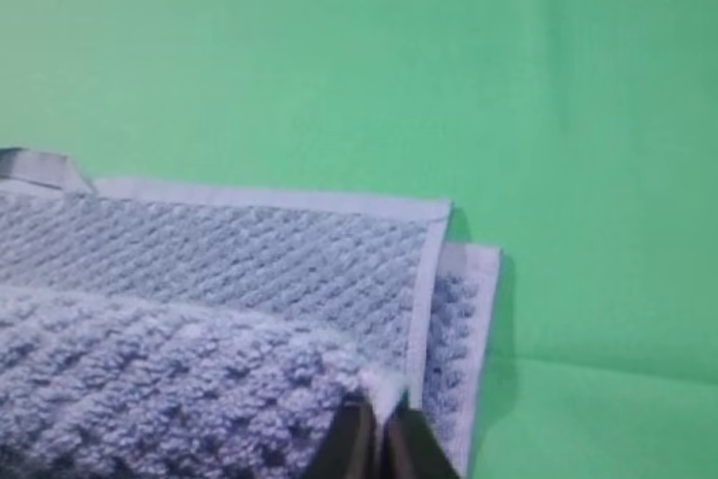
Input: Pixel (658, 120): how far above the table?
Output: 0.0 centimeters.
